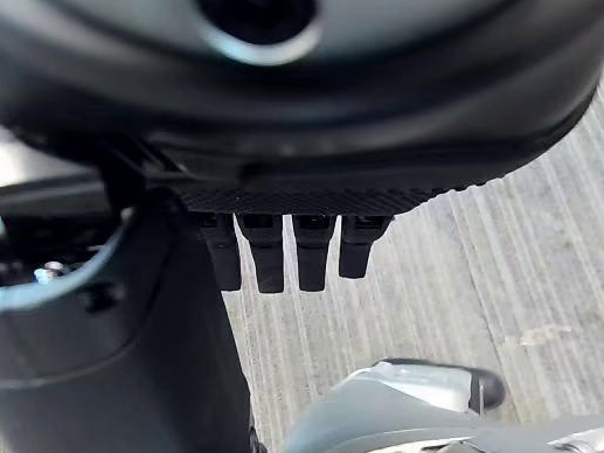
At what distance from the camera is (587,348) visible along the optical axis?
47.8 cm

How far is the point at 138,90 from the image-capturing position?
4.6cm

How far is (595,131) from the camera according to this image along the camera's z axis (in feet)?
1.722

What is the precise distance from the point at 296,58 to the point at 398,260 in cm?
57.0

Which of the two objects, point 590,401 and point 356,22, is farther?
point 590,401

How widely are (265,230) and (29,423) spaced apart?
0.089 m

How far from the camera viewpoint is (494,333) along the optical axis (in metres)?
0.522

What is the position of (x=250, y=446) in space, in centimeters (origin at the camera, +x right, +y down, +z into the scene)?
(-1.2, 4.9, 7.5)

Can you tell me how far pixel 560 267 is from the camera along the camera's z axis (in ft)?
1.669

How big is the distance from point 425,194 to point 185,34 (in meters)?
0.058

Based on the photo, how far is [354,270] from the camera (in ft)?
0.568

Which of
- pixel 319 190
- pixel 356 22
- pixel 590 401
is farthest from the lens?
pixel 590 401

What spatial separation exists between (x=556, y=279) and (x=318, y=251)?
1.699ft

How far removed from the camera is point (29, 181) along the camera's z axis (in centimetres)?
4.7

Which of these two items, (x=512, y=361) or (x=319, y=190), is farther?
(x=512, y=361)

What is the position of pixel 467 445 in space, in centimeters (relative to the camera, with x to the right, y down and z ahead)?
(4.5, 6.0, 9.1)

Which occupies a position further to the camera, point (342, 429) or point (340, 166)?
point (342, 429)

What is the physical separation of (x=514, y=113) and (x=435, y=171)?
1.4 centimetres

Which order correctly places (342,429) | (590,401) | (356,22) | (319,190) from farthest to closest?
1. (590,401)
2. (342,429)
3. (319,190)
4. (356,22)

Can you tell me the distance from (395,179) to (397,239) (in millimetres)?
550

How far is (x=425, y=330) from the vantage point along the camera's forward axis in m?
0.555

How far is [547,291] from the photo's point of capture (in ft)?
1.669

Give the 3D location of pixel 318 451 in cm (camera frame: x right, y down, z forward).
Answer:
(0.5, 7.1, 10.5)
